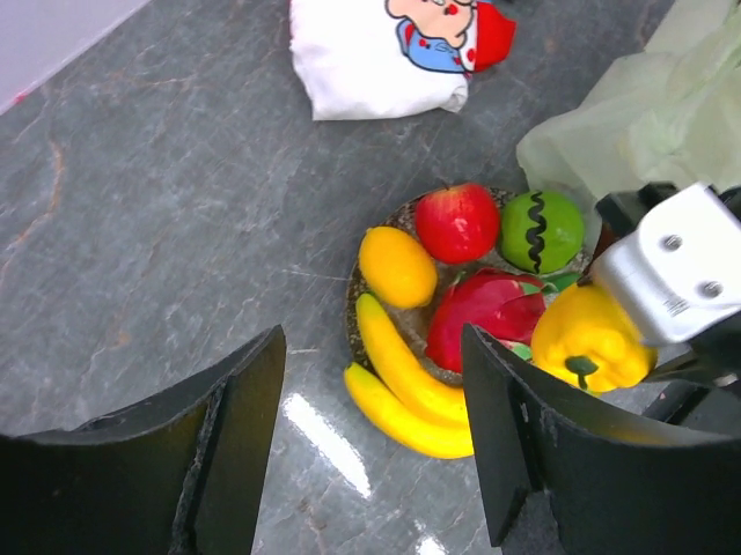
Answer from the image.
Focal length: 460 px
Prompt: Which of the yellow pepper seen at <585, 343> or the red apple seen at <456, 219> has the larger y coordinate if y increases upward in the image?
Response: The red apple.

Prompt: If the yellow pepper seen at <585, 343> and the red apple seen at <456, 219> were accidentally swapped, on which side of the yellow pepper seen at <585, 343> would the red apple seen at <456, 219> then be, left or right?
Response: Right.

Prompt: To approach the yellow pepper seen at <585, 343> from its side facing away from the gripper, should you come in from the right or left, in the camera's view?
Response: Right.

Prompt: If y coordinates were measured upward from the bottom edge of the photo, which of the yellow pepper seen at <585, 343> or the red apple seen at <456, 219> would have the larger y?
Response: The red apple.

